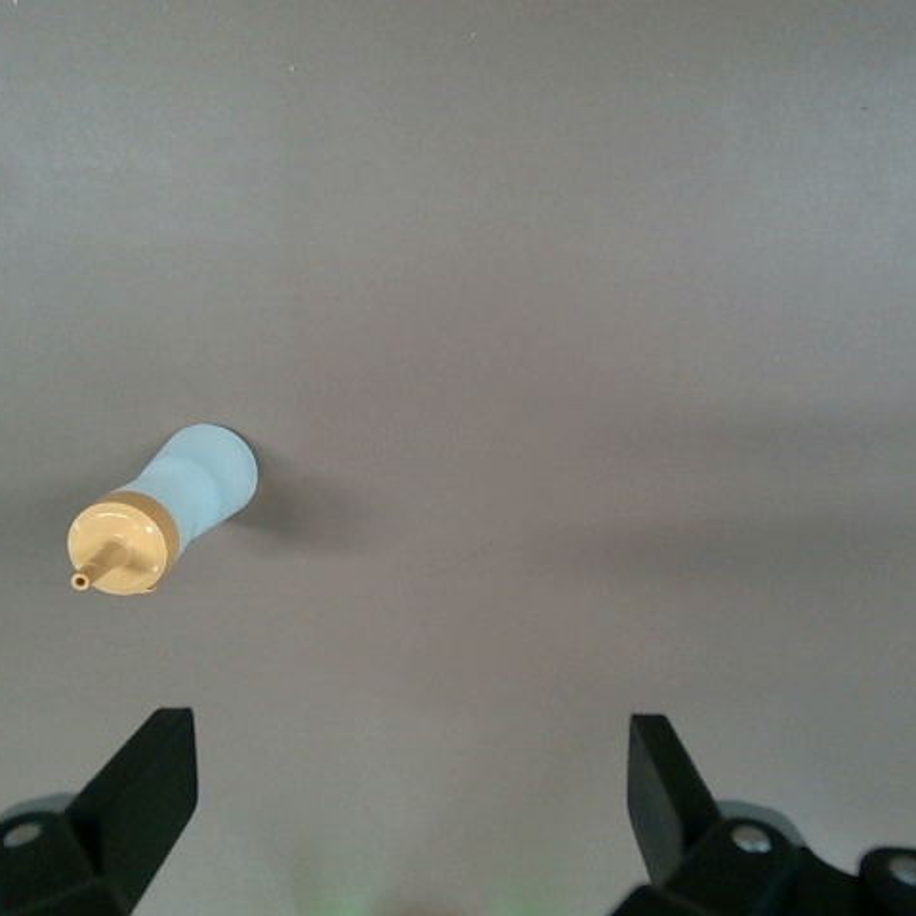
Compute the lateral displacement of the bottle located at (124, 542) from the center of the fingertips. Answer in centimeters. 16.5 left
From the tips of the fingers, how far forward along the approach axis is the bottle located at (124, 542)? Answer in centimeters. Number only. 22.2
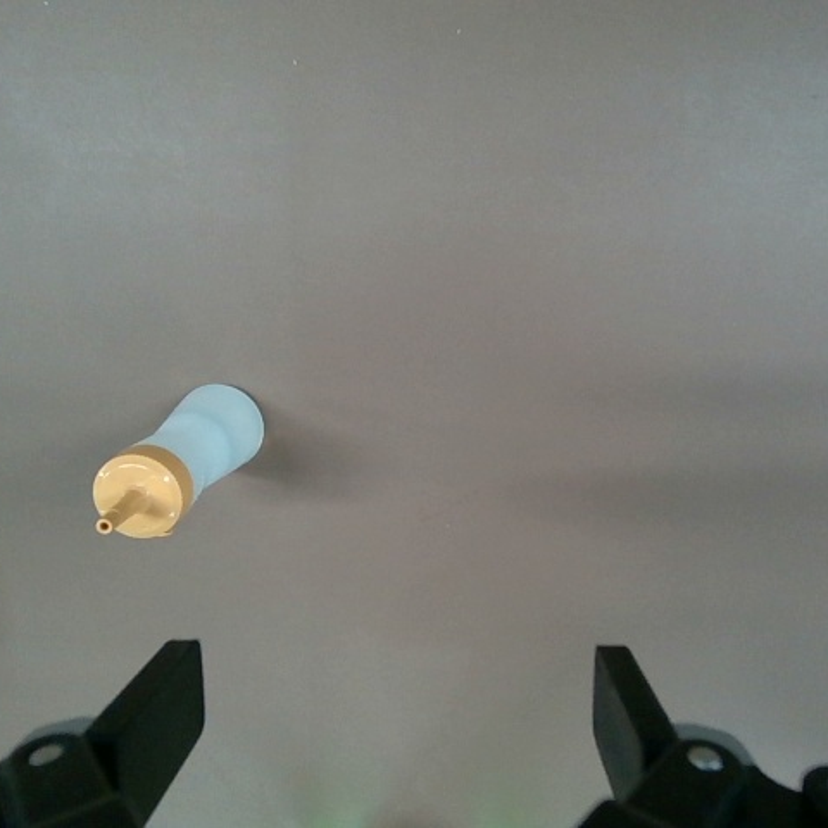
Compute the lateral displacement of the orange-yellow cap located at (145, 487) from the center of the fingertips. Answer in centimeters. 16.2 left
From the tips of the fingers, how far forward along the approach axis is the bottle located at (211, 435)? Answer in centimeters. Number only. 29.7
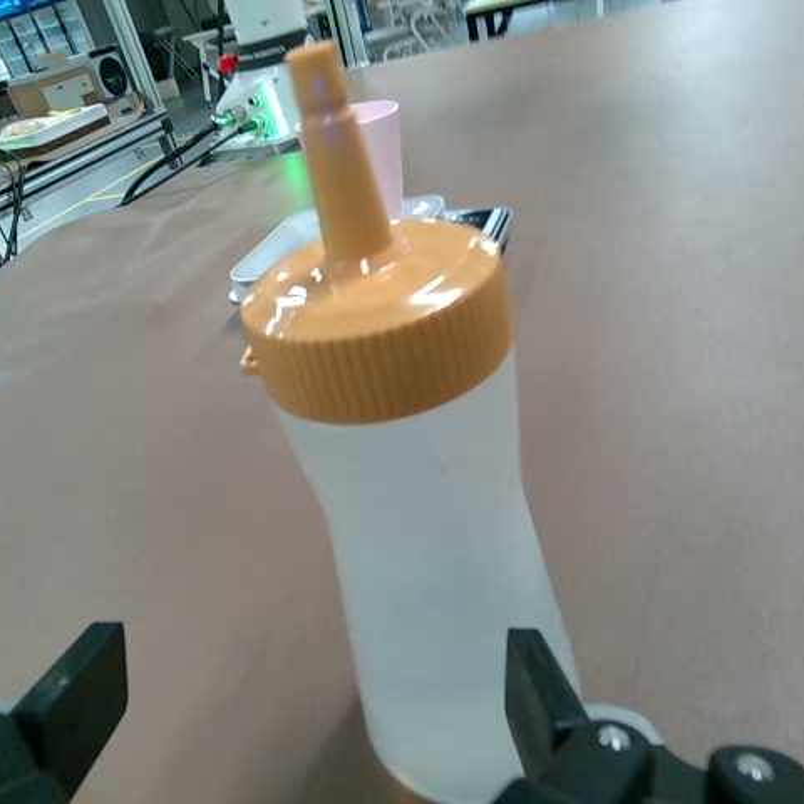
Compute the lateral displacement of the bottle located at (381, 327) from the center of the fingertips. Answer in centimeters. 1.3 right
